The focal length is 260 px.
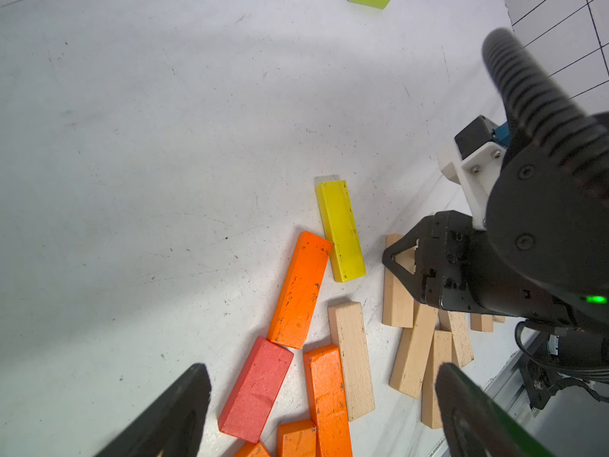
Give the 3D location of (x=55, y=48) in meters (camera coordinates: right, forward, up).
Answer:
(-0.163, 0.179, 0.111)

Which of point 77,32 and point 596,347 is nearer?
point 77,32

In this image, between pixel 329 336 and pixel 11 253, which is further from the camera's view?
pixel 329 336

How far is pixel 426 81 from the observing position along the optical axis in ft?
1.142

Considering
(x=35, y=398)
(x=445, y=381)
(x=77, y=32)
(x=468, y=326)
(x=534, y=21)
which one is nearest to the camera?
(x=445, y=381)

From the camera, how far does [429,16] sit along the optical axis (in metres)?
0.373

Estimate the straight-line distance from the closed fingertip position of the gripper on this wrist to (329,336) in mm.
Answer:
146

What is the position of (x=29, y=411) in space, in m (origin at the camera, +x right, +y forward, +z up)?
(-0.153, 0.151, -0.095)

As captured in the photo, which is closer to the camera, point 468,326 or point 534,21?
point 468,326

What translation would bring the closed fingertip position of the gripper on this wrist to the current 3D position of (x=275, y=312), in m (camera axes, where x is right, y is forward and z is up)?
(-0.028, 0.115, -0.013)

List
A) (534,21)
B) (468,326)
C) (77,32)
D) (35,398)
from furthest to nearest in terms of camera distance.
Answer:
(534,21) > (468,326) > (77,32) > (35,398)

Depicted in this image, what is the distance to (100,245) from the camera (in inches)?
6.85

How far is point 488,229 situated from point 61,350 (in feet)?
0.778

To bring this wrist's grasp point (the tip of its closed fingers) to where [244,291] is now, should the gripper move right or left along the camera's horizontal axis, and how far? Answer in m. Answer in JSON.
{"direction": "left", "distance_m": 0.052}

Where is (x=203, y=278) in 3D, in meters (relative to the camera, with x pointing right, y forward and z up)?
(-0.075, 0.197, -0.035)

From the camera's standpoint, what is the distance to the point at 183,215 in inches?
7.75

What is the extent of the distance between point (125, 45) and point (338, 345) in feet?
0.904

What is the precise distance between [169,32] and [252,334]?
235 mm

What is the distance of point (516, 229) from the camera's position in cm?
9.5

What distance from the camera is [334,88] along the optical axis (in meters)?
0.277

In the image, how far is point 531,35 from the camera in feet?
1.758

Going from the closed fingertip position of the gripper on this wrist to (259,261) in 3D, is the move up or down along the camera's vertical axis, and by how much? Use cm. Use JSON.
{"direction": "up", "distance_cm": 2.5}

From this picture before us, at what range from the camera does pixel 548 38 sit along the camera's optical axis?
20.27 inches

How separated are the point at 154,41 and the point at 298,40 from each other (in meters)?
0.133

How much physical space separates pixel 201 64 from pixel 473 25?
0.474 m

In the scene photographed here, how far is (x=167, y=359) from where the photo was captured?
0.180 m

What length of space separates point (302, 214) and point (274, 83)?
0.120 m
